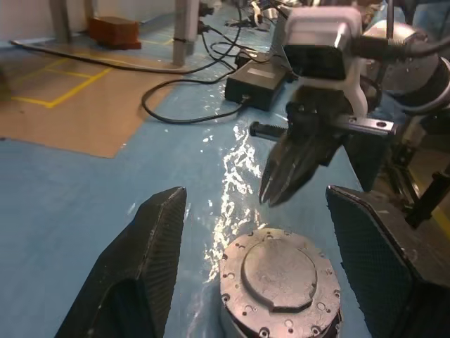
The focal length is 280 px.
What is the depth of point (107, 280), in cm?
6.1
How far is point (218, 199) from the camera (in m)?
0.332
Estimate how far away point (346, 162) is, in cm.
44.0
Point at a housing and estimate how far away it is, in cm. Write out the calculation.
Position in the image: (280, 287)
Endpoints: (220, 282), (337, 282)
Size in the image = 337 − 220 = 117 px
Physical size ≈ 8.7 cm
Depth = focal length × physical size / size in the image = 280 × 8.7 / 117 = 20.8 cm
